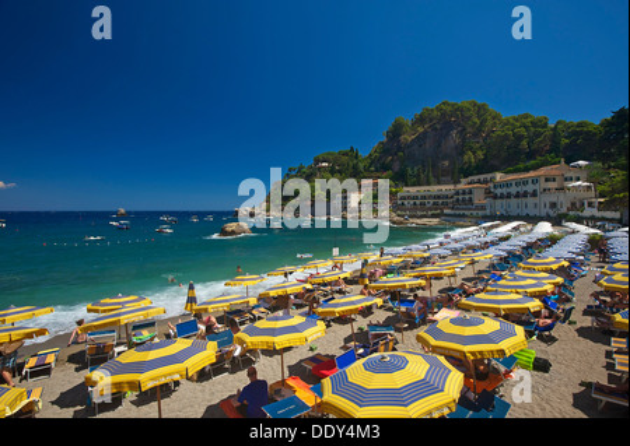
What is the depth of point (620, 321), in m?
4.65
